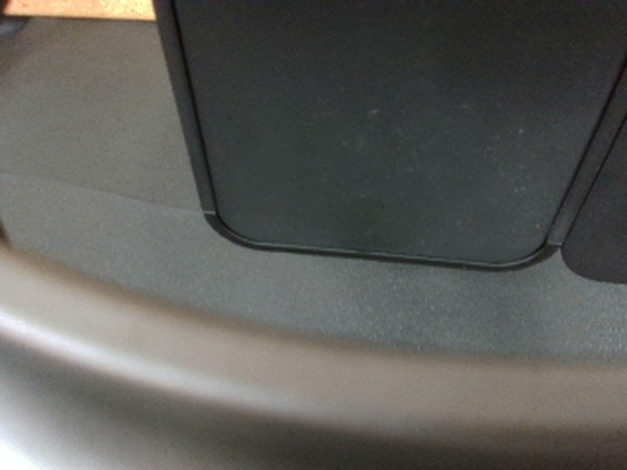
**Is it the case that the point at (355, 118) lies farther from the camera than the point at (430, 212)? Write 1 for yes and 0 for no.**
0

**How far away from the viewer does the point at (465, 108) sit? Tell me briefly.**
0.160 metres from the camera.

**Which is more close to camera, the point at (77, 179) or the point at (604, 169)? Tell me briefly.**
That's the point at (604, 169).

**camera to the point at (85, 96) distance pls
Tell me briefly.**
Depth: 0.433 metres.

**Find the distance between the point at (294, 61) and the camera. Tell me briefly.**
The point at (294, 61) sits about 0.155 metres away.

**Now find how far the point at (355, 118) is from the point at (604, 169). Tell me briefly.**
Approximately 0.072 metres.

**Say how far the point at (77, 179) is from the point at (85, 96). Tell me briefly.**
Close to 0.086 metres.

